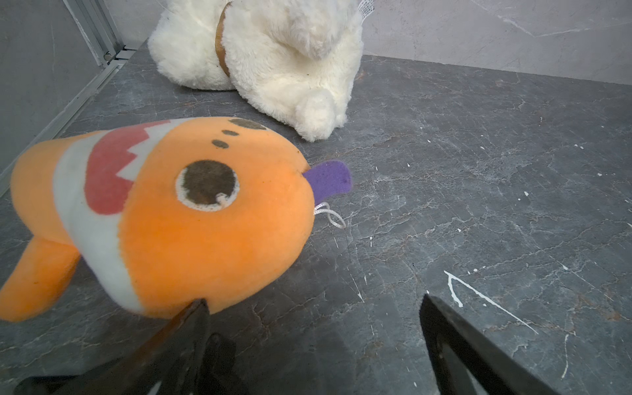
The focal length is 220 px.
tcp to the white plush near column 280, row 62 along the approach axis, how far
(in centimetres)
About 17.1 cm.
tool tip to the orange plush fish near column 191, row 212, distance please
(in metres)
About 0.065 m.
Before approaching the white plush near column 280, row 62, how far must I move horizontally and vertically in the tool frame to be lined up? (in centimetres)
Left by 3.2 cm, then up by 9.3 cm.
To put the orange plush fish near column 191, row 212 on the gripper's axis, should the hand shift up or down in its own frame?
Up.
